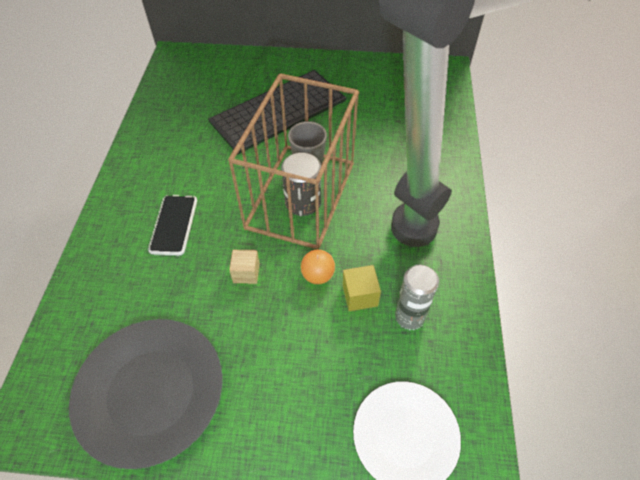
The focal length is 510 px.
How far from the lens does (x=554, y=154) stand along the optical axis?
6.362ft

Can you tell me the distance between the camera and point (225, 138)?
1.126 m

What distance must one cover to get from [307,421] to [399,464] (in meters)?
0.151

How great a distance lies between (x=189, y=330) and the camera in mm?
855

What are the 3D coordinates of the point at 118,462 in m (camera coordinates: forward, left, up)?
(0.738, 0.293, -0.324)

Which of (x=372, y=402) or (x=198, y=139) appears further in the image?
(x=198, y=139)

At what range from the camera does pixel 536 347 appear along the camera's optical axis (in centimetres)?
149.7

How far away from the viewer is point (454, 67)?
4.204 ft

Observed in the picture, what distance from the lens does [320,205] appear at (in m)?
1.032

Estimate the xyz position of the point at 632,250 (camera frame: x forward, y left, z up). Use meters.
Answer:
(1.688, -1.041, -0.035)

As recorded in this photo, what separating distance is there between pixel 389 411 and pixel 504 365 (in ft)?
0.690

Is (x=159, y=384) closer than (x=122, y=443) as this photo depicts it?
No

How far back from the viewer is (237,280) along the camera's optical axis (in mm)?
923

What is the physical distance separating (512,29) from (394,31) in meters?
1.428

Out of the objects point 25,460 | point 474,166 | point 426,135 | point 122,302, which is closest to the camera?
point 426,135

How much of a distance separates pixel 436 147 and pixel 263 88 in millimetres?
626

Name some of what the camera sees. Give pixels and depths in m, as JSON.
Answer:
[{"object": "block", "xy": [361, 288], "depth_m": 0.861}, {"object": "can", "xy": [416, 296], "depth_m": 0.776}, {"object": "plate", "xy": [145, 394], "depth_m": 0.810}]

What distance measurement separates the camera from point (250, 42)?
1.331 metres
